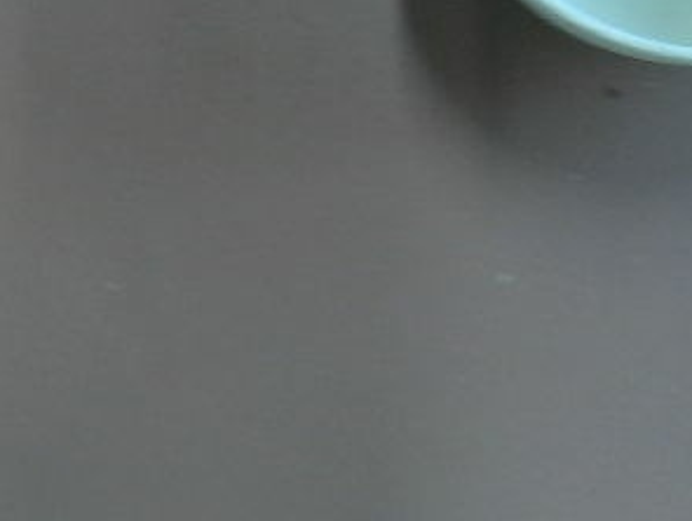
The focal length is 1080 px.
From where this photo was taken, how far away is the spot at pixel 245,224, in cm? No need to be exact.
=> 31 cm
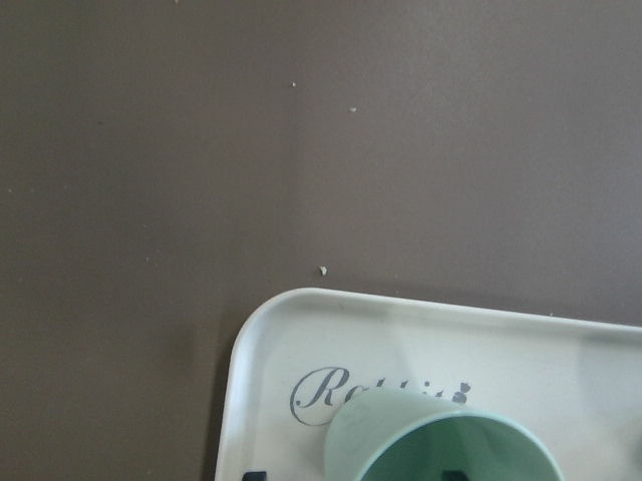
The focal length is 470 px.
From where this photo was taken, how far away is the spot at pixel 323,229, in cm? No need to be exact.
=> 23 cm
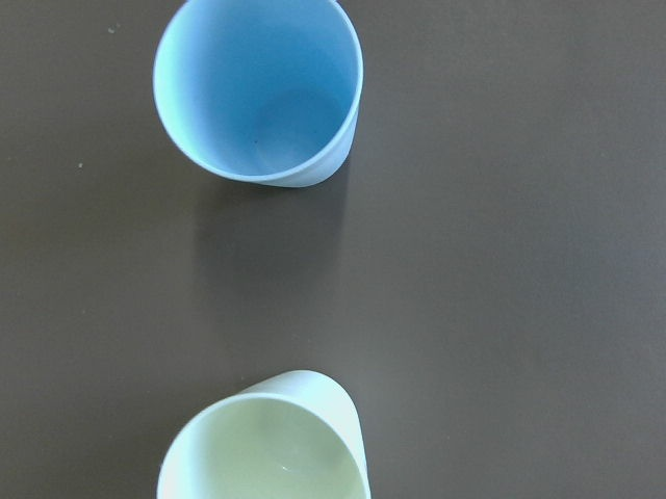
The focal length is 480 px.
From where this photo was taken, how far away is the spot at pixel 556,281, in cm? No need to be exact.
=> 23 cm
